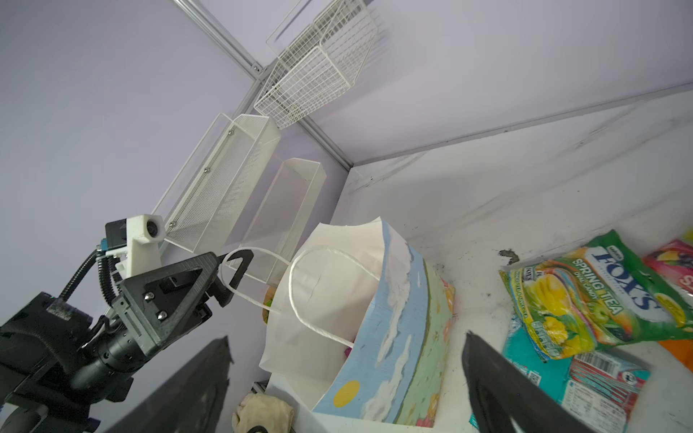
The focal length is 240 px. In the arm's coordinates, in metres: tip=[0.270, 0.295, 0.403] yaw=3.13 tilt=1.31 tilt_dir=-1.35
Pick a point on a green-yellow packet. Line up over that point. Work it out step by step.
Green-yellow packet: at (585, 296)
Where the gripper would land: (548, 426)
Offset right in the picture: about 0.104 m
Offset up in the picture: about 0.110 m
Picture right, in the arm's axes = (cos(yaw), sin(yaw)) = (cos(3.13), sin(3.13)) = (-1.000, 0.012)
Picture up, in the arm's axes = (-sin(yaw), cos(yaw)) = (-0.012, -1.000)
Move = offset right * picture right + offset up * picture up = 0.104 * (-1.000, 0.012) + 0.110 * (-0.012, -1.000) = (-0.105, -0.109) m
New position = tip + move = (0.270, 0.295) + (-0.105, -0.109) = (0.165, 0.186) m
Distance to move = sqrt((-0.105)^2 + (-0.109)^2) = 0.151 m
Lined up to begin with (within 0.02 m)? 0.151 >= 0.02, so no
